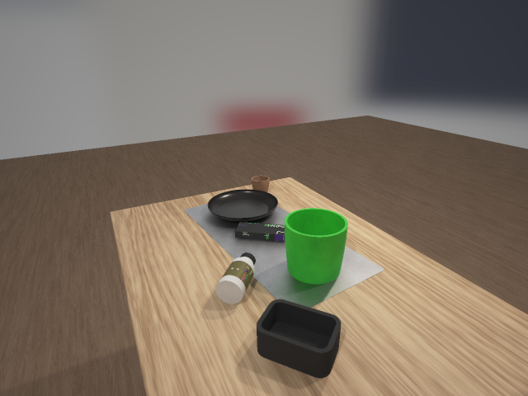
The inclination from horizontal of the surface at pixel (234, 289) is 89 degrees.
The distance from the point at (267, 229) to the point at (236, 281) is 0.23 meters.
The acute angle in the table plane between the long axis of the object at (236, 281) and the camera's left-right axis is 74 degrees.
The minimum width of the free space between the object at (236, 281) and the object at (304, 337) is 0.06 meters.
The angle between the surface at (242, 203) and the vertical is 89 degrees.
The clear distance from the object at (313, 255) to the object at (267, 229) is 0.06 meters.
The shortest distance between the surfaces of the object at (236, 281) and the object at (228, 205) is 0.17 meters.
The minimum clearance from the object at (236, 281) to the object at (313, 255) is 0.06 meters.
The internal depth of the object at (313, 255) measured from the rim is 0.10 meters.
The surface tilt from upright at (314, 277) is 6 degrees.
